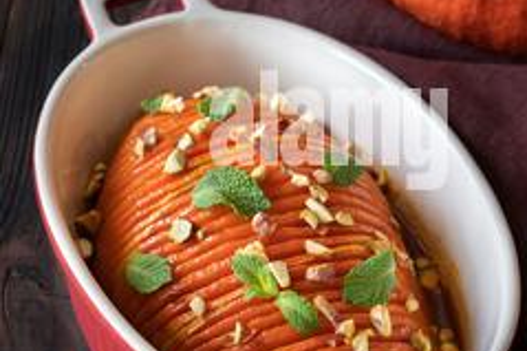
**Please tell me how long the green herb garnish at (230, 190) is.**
approximately 32 mm

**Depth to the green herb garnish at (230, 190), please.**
approximately 949 mm

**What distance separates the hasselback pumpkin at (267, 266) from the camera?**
approximately 928 mm

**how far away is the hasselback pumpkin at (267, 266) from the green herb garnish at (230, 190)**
approximately 41 mm

